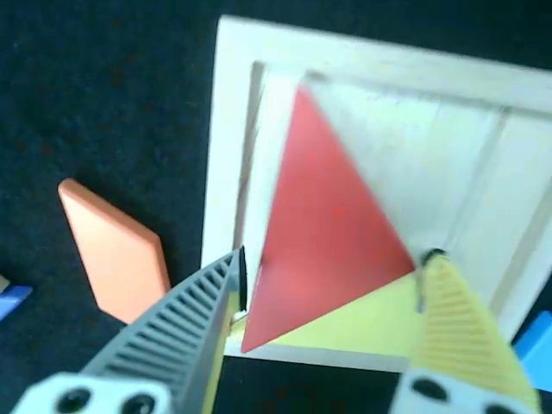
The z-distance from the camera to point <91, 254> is 133 millimetres.
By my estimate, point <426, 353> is 88 millimetres from the camera.
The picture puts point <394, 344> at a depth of 155 millimetres.
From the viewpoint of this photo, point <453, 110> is 116 millimetres away.
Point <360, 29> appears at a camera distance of 107 millimetres.
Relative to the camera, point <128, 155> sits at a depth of 123 millimetres.
